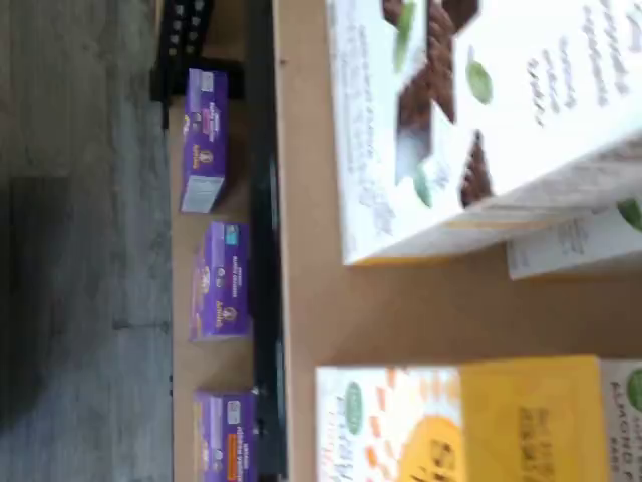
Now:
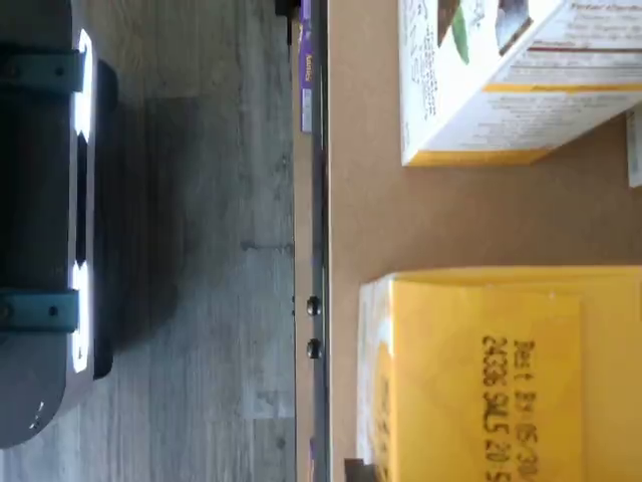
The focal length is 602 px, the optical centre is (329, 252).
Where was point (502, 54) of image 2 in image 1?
[463, 207]
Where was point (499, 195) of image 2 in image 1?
[419, 288]
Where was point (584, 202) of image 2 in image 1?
[480, 293]
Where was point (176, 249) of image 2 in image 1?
[40, 333]
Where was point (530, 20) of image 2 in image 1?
[491, 191]
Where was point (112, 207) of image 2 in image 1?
out of view
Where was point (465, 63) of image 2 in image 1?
[428, 207]
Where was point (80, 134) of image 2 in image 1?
out of view
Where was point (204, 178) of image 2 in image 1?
[73, 257]
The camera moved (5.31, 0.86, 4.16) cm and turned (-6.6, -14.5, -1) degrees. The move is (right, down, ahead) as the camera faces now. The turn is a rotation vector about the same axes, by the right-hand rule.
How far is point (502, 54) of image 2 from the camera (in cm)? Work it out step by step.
Match in image 1: (463, 207)
Lens distortion: small
Corrected for the turn = (463, 207) rotated by (6.6, 14.5, 1) degrees = (642, 132)
Disparity in x = 642 − 502 = 140 px
Pixels from centre = 642 − 329 = 313 px
Depth = (focal length × move right − pixels from centre × move ahead) ÷ disparity = (602 × 5.31 − 313 × 4.16) ÷ 140 = (3196.62 − 1302.08) ÷ 140 = 1894.54 ÷ 140 = 13.5 cm
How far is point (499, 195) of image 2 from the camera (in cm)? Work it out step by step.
Match in image 1: (419, 288)
Lens distortion: small
Corrected for the turn = (419, 288) rotated by (6.6, 14.5, 1) degrees = (585, 221)
Disparity in x = 585 − 499 = 86 px
Pixels from centre = 585 − 329 = 256 px
Depth = (focal length × move right − pixels from centre × move ahead) ÷ disparity = (602 × 5.31 − 256 × 4.16) ÷ 86 = (3196.62 − 1064.96) ÷ 86 = 2131.66 ÷ 86 = 24.8 cm
